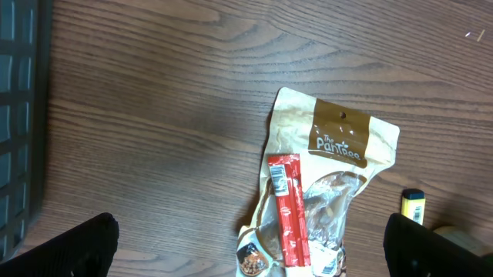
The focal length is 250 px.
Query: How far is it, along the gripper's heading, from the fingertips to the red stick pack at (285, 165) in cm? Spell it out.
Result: Fifteen centimetres.
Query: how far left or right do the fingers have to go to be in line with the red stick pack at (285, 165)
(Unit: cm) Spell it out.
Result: Four centimetres right.
